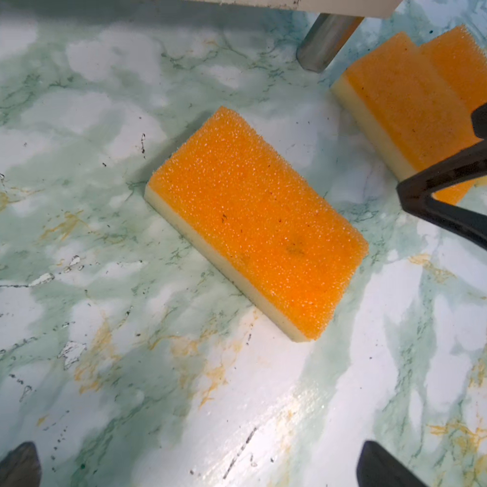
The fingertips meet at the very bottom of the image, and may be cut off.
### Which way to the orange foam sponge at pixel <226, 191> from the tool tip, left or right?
My answer: right.

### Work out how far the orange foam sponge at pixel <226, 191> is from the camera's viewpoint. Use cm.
Its depth is about 17.5 centimetres.

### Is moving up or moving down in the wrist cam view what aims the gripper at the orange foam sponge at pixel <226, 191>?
Up, in the image.

